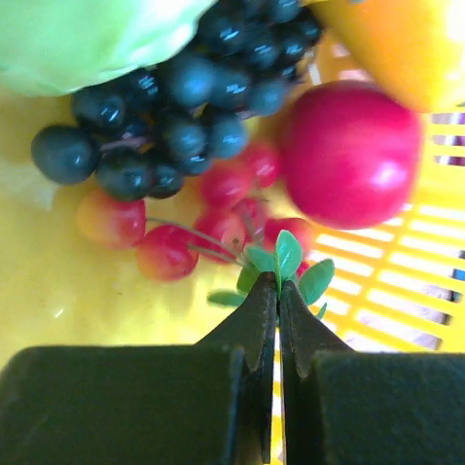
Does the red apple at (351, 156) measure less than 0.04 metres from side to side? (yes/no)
No.
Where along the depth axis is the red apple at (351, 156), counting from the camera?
The camera is 0.177 metres from the red apple at (351, 156).
